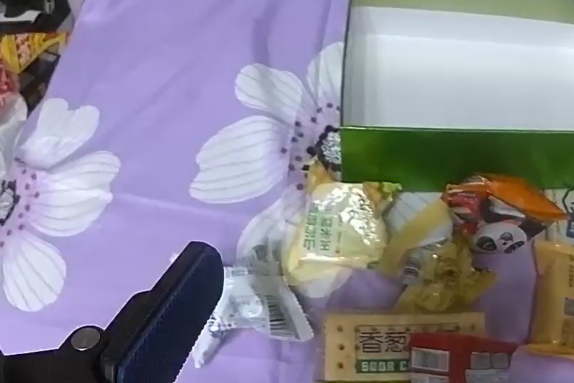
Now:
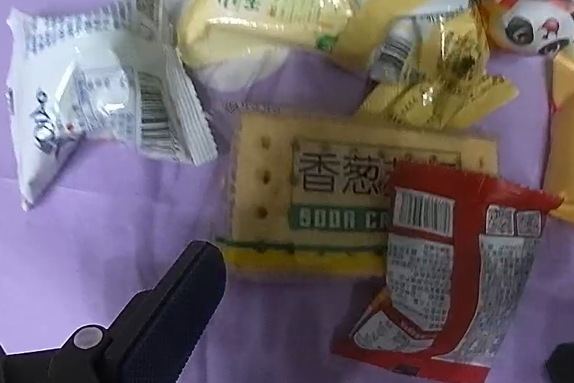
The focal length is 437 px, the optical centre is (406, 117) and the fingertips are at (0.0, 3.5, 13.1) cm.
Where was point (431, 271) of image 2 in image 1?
out of view
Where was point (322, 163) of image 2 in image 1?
[372, 337]
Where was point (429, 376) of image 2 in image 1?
out of view
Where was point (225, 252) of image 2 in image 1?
out of view
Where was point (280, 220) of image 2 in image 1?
[350, 369]
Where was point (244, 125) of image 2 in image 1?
[327, 320]
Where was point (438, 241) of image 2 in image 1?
[438, 374]
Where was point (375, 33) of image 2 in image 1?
[398, 259]
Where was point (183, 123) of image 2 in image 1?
[293, 320]
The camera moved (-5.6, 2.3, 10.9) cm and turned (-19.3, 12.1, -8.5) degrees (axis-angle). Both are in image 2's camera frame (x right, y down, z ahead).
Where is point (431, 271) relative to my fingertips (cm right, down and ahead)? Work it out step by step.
In image 1: out of view, so can't triangulate
Depth ≈ 13.0 cm
Right of the camera ≈ 0.8 cm
Down from the camera ≈ 4.8 cm
From the fingertips = (right, down, depth) − fingertips = (0.8, 4.8, 13.0) − (0.0, 3.5, 13.1) = (0.8, 1.3, -0.1) cm
If I closed now, would that point be between the fingertips? maybe
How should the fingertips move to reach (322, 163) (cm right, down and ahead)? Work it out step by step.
In image 1: (372, 337)
Lens distortion: too large to triangulate
Depth ≈ 14.2 cm
Right of the camera = (x − centre x) × depth ÷ focal length = (322 − 406) × 14.2 ÷ 437 = -2.7 cm
Down from the camera = (y − centre y) × depth ÷ focal length = (163 − 117) × 14.2 ÷ 437 = 1.5 cm
From the fingertips = (right, down, depth) − fingertips = (-2.7, 1.5, 14.2) − (0.0, 3.5, 13.1) = (-2.7, -2.0, 1.1) cm
If I closed now, would that point be between the fingertips? no
